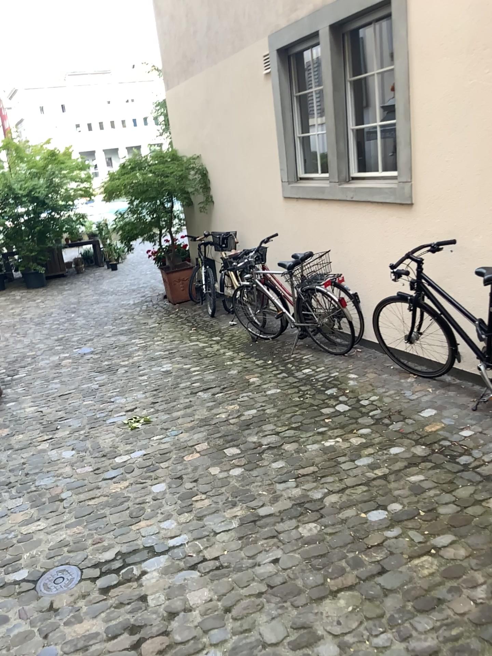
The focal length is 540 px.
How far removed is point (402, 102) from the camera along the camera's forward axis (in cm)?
384

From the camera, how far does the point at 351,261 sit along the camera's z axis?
16.1 ft

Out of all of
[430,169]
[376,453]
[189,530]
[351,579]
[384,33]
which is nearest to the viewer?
[351,579]

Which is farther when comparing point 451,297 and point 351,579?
point 451,297

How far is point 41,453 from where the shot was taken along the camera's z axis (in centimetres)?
375

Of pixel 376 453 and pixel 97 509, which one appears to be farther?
pixel 376 453

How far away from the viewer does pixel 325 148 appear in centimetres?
495

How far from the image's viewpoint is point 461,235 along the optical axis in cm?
364

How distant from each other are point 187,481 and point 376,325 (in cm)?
240

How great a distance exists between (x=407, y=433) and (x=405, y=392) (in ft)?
2.16

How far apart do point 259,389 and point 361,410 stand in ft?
3.15

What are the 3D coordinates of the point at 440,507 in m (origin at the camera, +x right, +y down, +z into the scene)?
(0.91, 0.87, 2.53)

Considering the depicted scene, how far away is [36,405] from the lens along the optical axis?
470 centimetres

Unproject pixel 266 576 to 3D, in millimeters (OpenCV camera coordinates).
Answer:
(89, 1046, 2229)

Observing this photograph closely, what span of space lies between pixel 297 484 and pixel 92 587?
1.13 m

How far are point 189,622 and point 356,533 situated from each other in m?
0.82

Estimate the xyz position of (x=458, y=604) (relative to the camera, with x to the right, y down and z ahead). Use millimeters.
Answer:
(773, 1026, 1969)

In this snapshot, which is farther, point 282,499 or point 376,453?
point 376,453

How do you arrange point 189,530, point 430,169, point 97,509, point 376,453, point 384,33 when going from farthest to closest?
point 384,33
point 430,169
point 376,453
point 97,509
point 189,530

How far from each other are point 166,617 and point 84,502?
111cm

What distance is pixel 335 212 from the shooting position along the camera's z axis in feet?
16.2

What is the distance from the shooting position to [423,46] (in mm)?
3572

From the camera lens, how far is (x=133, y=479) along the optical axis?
321 centimetres
